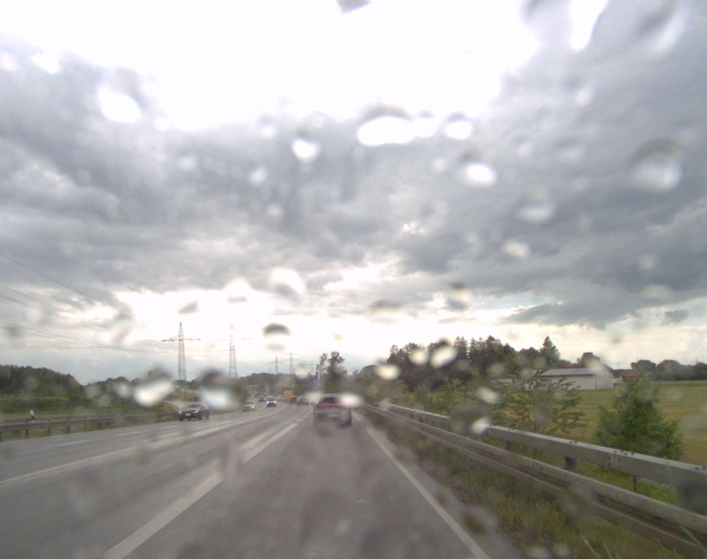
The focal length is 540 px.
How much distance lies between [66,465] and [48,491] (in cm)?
373

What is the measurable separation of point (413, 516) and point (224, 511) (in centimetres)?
238

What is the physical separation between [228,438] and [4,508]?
11.8 metres

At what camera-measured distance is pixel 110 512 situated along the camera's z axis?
647cm

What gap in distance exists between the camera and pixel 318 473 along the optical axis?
9.61 meters

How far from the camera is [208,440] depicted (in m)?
18.2

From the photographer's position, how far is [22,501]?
23.4ft

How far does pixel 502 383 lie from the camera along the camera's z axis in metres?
33.0

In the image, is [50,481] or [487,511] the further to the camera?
[50,481]

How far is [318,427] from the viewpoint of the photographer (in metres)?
22.6

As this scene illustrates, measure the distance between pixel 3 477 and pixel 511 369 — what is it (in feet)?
92.1

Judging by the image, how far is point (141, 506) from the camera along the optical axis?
6896mm

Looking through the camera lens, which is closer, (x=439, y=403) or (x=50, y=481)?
(x=50, y=481)

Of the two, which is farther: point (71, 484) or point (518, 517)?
point (71, 484)

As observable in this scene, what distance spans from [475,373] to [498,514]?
120ft

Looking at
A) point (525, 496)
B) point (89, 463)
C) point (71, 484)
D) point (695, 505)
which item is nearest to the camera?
point (695, 505)

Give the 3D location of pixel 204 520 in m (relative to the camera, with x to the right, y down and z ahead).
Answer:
(-1.77, 2.76, 5.90)

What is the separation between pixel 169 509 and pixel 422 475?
4543mm

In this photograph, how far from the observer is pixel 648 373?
21226 mm

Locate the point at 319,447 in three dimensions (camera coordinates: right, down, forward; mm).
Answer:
(-922, 4449, 14152)

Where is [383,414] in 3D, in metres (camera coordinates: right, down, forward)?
(1.49, 6.62, 26.41)

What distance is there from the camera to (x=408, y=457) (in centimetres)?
1162

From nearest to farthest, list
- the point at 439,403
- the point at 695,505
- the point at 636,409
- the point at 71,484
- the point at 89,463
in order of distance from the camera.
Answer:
the point at 695,505 → the point at 71,484 → the point at 89,463 → the point at 636,409 → the point at 439,403
